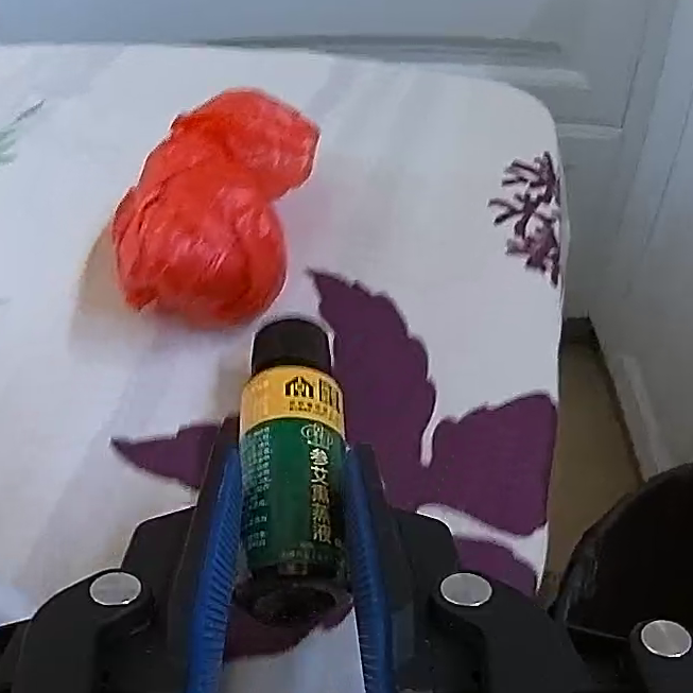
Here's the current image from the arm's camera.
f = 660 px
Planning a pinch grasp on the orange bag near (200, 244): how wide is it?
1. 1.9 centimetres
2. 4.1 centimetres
2
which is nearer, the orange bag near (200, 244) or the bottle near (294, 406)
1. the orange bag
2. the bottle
2
